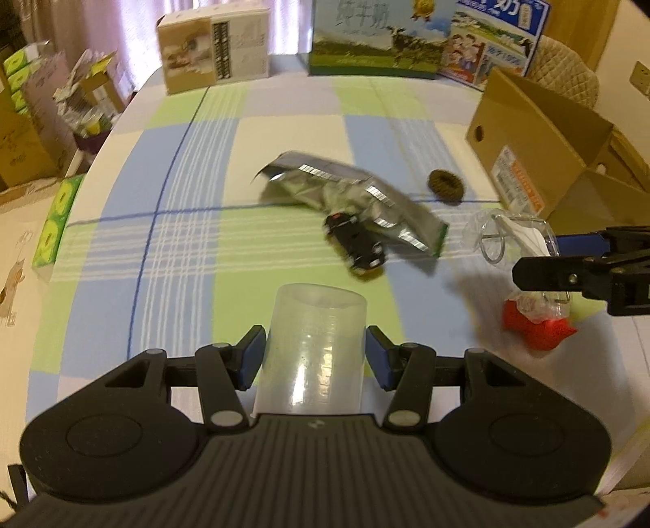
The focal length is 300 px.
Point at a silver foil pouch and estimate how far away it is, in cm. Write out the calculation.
Pixel: (330, 186)
Edges: (349, 213), (366, 171)
Span in the image = sqrt((366 - 349)^2 + (213 - 171)^2) = 45 px
True span: about 4.1 cm
Depth = focal length * true span / span in the image = 300 * 4.1 / 45 = 27.3 cm
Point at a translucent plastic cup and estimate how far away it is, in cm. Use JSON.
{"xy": [312, 367], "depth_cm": 12.9}
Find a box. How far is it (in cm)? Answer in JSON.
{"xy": [213, 44], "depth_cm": 37.2}
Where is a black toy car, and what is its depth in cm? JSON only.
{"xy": [364, 252], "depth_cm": 24.7}
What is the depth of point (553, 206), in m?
0.233
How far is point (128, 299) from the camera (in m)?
0.226
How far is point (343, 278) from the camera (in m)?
0.254
